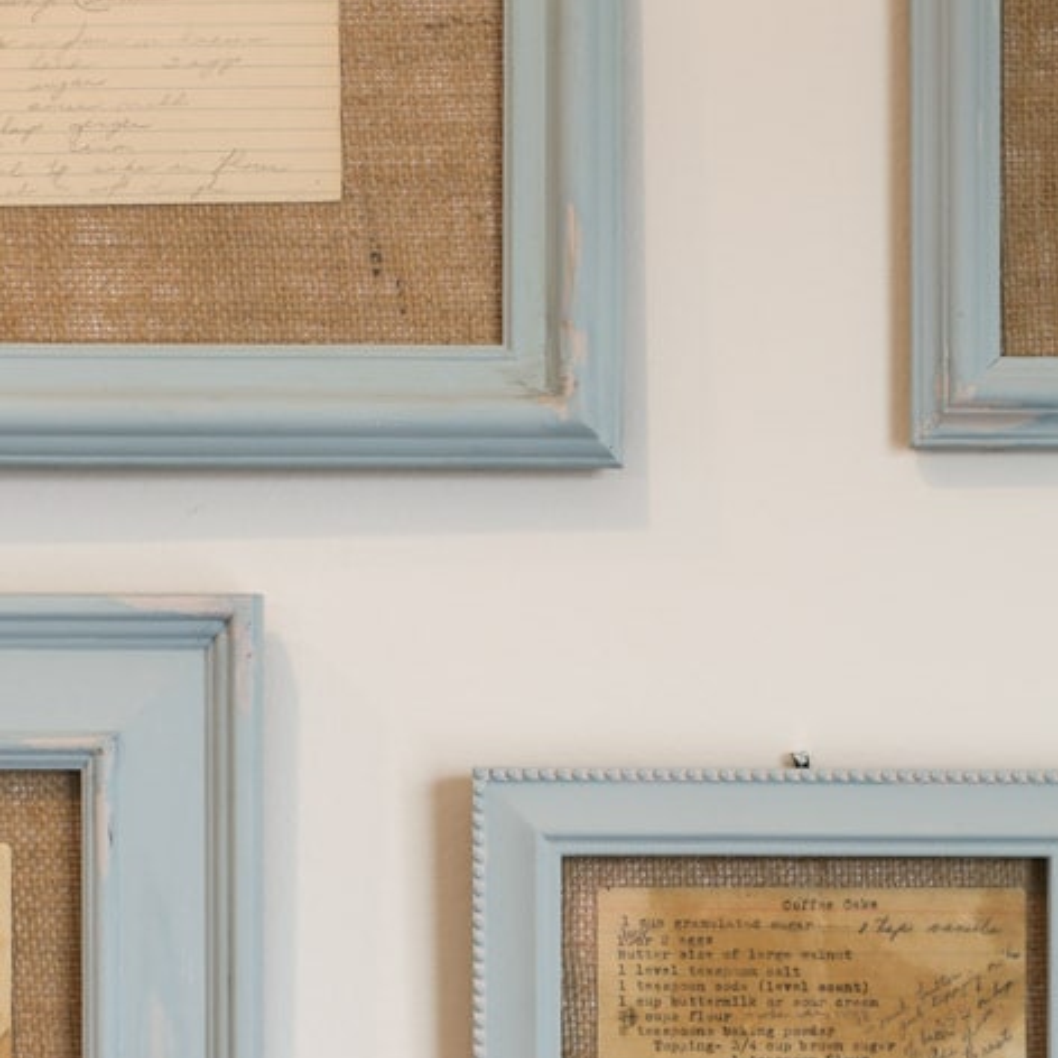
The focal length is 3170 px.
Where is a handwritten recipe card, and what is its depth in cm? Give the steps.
Location: (810, 1014)
Edge pixels: (604, 1014), (1021, 1014)
Size in the image = 1021 - 604 = 417 px
True size ≈ 12.5 cm
Depth = focal length × true size / size in the image = 3170 × 12.5 / 417 = 95.0 cm
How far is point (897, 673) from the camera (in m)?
0.959
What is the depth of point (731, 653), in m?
0.957
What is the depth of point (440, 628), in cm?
95.4
